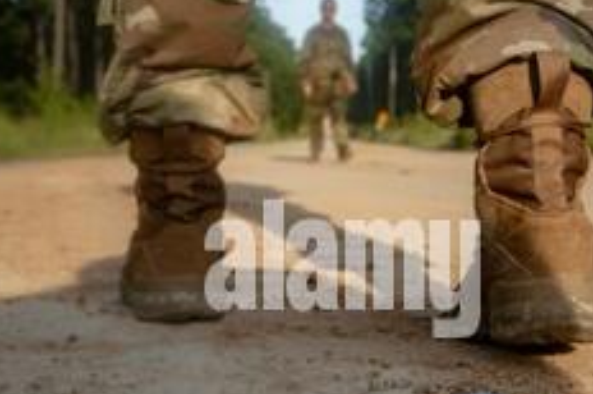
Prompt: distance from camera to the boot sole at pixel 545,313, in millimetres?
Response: ~1143 millimetres.

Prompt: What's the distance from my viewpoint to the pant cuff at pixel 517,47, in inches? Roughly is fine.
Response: ~46 inches.

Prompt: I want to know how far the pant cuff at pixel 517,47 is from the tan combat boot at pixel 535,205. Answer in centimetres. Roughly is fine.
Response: ~12 centimetres.

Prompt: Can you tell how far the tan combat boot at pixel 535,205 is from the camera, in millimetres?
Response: ~1168 millimetres.

